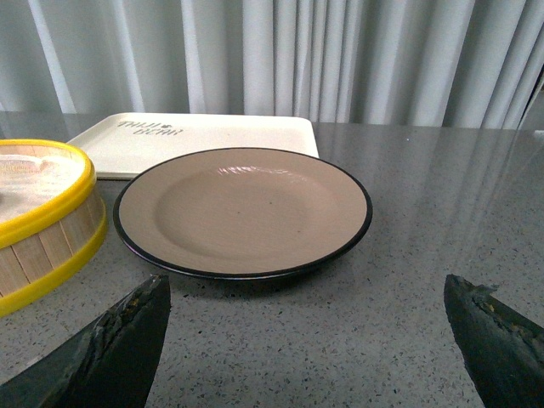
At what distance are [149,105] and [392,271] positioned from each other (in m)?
0.591

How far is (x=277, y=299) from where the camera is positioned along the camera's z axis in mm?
260

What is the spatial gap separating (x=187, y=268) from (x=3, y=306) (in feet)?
0.456

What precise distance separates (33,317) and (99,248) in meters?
0.081

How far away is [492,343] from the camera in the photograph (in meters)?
0.080

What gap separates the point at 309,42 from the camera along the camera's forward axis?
59.2cm

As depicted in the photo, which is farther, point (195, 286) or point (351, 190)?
point (351, 190)

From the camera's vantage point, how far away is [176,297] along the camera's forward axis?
26.1 cm

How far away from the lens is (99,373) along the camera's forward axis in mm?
67

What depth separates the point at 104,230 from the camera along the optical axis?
32.6cm

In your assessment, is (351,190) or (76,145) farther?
(76,145)

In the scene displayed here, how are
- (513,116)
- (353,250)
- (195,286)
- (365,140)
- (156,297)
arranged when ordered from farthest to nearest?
(513,116) > (365,140) > (353,250) > (195,286) > (156,297)

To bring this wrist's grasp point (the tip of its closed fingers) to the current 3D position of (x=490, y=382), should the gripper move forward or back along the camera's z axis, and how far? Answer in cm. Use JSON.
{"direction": "back", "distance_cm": 1.9}

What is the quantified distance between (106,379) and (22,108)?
34.06 inches

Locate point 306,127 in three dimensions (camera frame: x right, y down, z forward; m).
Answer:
(0.063, -0.150, 0.626)

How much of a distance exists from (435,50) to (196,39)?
0.437m

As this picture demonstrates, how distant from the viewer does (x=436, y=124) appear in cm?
68.7

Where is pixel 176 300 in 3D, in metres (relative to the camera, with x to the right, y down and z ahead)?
(-0.073, 0.070, 0.257)

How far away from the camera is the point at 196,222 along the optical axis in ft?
1.039

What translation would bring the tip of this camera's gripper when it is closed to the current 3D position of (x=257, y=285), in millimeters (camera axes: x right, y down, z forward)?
(-19, 39, 172)

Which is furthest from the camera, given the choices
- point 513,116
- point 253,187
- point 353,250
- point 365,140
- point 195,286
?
point 513,116

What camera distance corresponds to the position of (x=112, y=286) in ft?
0.889

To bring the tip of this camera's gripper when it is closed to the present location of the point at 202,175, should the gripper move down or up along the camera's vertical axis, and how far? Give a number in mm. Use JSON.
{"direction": "up", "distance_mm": 57}

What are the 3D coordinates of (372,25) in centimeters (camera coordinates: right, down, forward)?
(18.3, -33.3, 61.4)

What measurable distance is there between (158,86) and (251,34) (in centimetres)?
21.7

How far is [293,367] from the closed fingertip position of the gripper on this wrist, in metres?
0.135

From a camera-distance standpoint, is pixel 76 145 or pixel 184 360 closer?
pixel 184 360
